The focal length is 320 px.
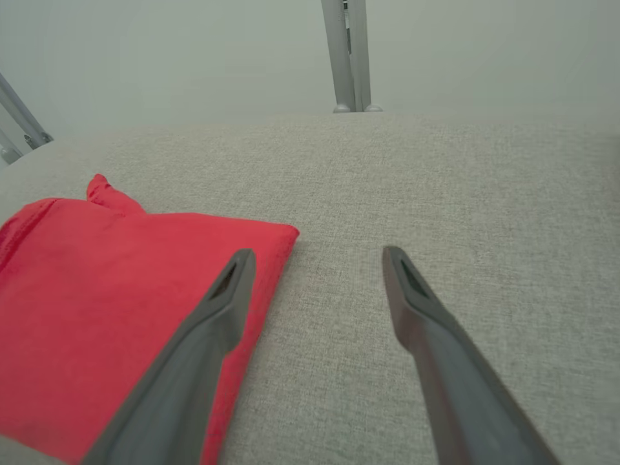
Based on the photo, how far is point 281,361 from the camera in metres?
0.170

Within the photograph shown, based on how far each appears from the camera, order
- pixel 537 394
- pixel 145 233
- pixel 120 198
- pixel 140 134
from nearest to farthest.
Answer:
1. pixel 537 394
2. pixel 145 233
3. pixel 120 198
4. pixel 140 134

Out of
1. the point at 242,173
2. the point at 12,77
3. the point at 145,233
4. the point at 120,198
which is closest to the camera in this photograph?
the point at 145,233

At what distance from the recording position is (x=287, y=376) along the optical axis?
6.49 inches

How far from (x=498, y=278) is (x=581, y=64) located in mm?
543

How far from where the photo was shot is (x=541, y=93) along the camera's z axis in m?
0.542

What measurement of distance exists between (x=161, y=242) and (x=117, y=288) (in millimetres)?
38

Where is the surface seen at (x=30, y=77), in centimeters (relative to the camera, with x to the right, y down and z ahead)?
(-81.7, -45.5, 88.4)

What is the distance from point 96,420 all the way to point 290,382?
0.294ft

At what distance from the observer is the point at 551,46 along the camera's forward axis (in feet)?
1.604

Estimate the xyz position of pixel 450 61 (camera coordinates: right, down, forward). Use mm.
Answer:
(245, -298, 552)

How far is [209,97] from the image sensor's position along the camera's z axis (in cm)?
76.8

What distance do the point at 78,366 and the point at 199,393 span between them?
0.429 feet

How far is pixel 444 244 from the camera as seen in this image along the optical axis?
0.659ft

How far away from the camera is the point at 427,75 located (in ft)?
1.904

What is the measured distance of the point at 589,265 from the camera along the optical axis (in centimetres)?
17.3

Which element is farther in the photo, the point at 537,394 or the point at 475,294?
the point at 475,294

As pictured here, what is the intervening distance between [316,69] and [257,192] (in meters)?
0.480

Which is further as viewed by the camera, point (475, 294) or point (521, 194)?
point (521, 194)

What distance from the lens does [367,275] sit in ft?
0.640

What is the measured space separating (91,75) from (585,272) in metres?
1.073

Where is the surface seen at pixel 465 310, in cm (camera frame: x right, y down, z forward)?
(8.2, 4.1, 16.9)
